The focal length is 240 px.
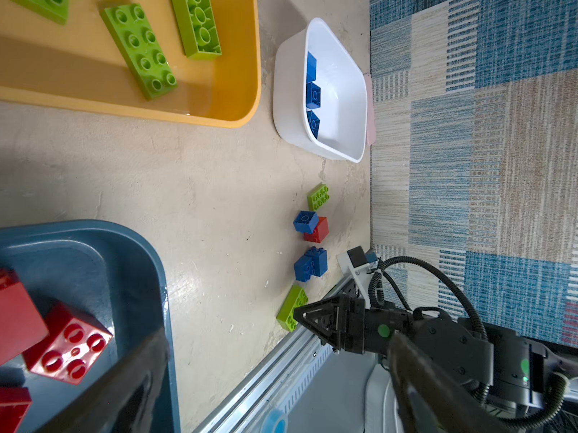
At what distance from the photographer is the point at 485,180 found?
2.055 feet

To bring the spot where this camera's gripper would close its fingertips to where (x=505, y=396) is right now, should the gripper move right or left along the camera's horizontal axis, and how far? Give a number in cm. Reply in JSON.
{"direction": "right", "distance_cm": 20.5}

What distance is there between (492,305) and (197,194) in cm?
79.1

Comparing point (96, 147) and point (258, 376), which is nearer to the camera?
point (96, 147)

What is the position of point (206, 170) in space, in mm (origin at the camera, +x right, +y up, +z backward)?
(-92, 49, -265)

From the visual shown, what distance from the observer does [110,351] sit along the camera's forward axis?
7.92 inches

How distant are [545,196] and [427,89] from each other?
14.30 inches

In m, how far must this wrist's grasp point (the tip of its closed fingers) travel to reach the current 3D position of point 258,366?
0.311

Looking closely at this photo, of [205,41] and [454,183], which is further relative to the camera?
[454,183]

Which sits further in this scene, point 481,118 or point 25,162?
point 481,118

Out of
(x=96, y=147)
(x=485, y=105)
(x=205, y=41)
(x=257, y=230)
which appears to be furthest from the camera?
(x=485, y=105)

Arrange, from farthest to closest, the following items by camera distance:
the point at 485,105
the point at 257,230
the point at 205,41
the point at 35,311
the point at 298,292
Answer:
the point at 485,105
the point at 298,292
the point at 257,230
the point at 205,41
the point at 35,311

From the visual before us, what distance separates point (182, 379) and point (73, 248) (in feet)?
0.559

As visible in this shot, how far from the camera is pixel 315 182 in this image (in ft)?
1.542

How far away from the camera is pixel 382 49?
2.330 ft

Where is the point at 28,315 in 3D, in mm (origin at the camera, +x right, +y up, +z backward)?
(-153, -55, -138)

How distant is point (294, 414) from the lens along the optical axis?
1.483ft

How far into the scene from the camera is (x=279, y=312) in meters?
0.396

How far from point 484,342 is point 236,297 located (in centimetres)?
26.7

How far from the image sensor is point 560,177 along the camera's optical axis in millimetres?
553

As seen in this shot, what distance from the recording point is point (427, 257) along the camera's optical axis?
2.402 ft

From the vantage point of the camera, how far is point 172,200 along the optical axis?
0.772 feet

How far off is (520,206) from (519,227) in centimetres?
4.7

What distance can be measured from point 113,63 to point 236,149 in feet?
0.455

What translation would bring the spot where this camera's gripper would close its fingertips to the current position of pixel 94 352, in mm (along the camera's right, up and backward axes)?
(-127, -37, -63)

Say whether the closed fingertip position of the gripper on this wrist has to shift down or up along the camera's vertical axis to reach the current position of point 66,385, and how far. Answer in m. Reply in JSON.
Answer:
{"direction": "down", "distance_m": 0.071}

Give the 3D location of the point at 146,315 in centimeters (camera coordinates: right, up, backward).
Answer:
(-11.0, -7.1, -18.5)
